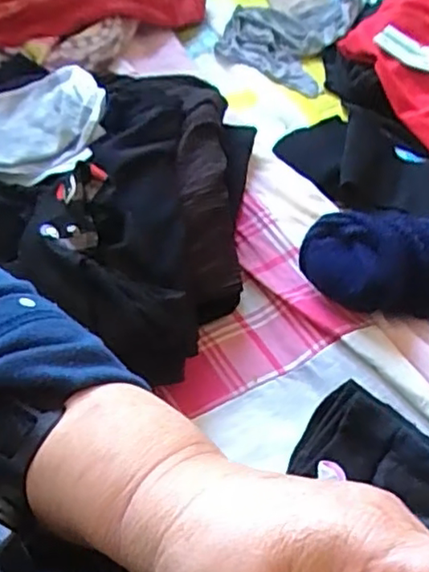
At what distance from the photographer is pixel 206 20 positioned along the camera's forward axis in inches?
35.22

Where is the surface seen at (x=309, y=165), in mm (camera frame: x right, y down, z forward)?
(106, -129, 719)

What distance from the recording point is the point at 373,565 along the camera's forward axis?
0.174 m

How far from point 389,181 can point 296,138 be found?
0.117 m

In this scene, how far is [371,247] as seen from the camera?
550 millimetres

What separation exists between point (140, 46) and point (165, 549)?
2.472 feet

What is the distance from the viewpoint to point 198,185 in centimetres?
61.3

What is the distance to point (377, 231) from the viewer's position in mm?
554

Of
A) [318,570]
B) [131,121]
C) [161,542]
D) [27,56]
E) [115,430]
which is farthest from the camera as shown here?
[27,56]

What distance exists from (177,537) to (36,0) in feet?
2.299

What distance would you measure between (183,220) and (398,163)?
30.5cm

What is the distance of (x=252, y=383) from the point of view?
0.574m

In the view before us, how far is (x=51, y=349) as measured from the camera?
0.264 m

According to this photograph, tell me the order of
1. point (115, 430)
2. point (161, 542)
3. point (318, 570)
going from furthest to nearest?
point (115, 430) → point (161, 542) → point (318, 570)

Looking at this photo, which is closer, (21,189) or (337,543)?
(337,543)

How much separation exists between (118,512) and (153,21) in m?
0.746

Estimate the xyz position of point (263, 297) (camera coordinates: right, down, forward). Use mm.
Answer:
(48, 13, 622)

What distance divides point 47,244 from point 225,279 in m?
0.155

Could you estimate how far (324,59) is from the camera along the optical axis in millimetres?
857

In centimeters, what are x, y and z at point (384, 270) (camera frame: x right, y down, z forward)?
(14.4, -1.2, 53.5)

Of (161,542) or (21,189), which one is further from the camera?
(21,189)

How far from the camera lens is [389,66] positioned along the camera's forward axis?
797 mm

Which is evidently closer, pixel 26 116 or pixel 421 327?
pixel 421 327
